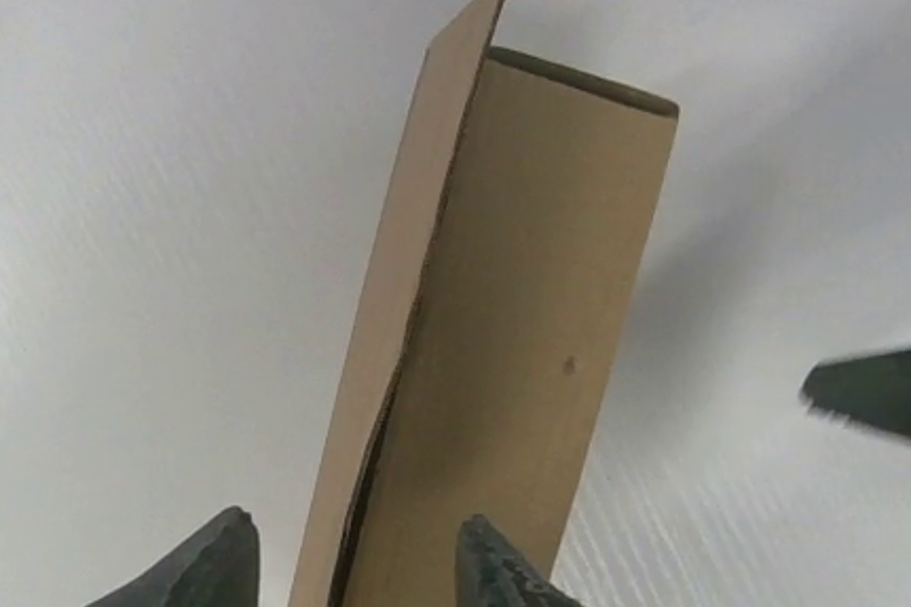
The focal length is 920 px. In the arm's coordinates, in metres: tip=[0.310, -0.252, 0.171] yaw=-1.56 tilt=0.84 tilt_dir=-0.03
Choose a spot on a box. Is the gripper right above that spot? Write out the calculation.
Box: at (535, 142)
Spot straight below the gripper: (355, 483)
Offset right in the image ≈ 0.041 m
Offset up in the image ≈ 0.078 m
Image right, in the arm's axes = (cos(yaw), sin(yaw)) = (cos(-1.56), sin(-1.56)) = (0.011, -1.000)
Image up, in the arm's axes = (-sin(yaw), cos(yaw)) = (1.000, 0.011)
Move = offset right × image right + offset up × image up = 0.041 × (0.011, -1.000) + 0.078 × (1.000, 0.011) = (0.078, -0.040) m
Target = tip + move = (0.310, -0.252) + (0.078, -0.040) = (0.388, -0.292) m
Distance to move = √(0.078² + (-0.040)²) = 0.088 m
Lined up (within 0.02 m)? 0.088 ≥ 0.02, so no
